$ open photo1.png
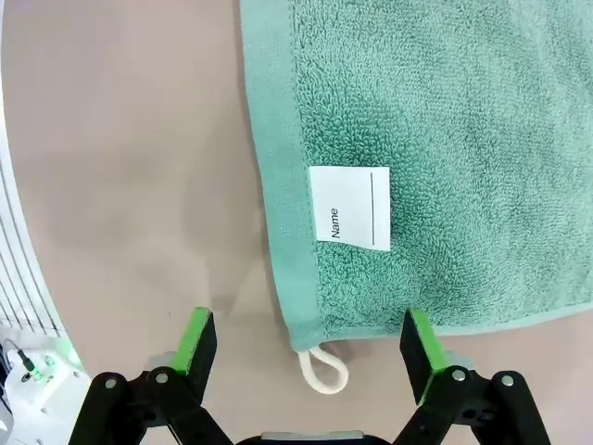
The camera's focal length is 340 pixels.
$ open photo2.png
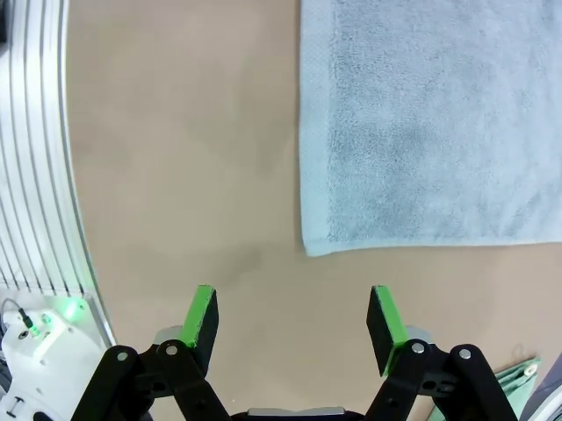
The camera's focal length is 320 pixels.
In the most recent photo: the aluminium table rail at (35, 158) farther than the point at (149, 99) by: 13.9 centimetres
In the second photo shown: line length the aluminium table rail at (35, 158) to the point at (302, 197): 35.2 centimetres
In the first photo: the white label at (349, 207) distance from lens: 13.0 centimetres
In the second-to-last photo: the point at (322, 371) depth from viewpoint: 16.7 centimetres
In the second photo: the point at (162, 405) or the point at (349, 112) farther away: The point at (162, 405)
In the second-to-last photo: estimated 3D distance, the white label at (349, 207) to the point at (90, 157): 11.4 centimetres
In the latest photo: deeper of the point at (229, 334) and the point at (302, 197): The point at (229, 334)
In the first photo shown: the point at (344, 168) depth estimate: 12.4 centimetres
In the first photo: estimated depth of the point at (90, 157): 12.6 centimetres
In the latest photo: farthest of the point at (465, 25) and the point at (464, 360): The point at (465, 25)
